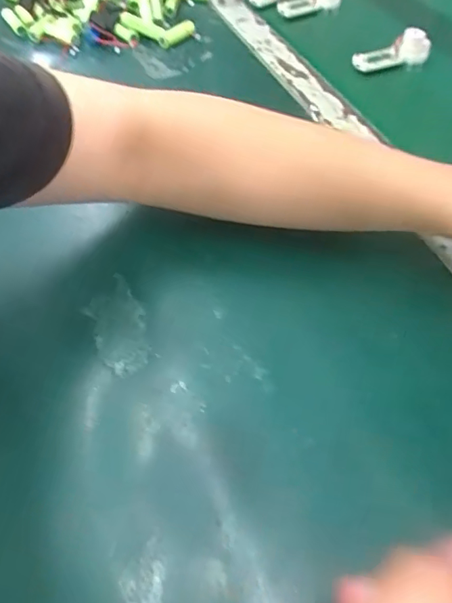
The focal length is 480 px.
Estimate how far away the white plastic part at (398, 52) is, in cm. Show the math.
Edges: (357, 71), (427, 36)
Actual size ≈ 9.0 cm
Size in pixels = √((427 − 357)² + (71 − 36)²) = 78 px
Distance = focal length × actual size / size in pixels = 480 × 9.0 / 78 = 55.4 cm
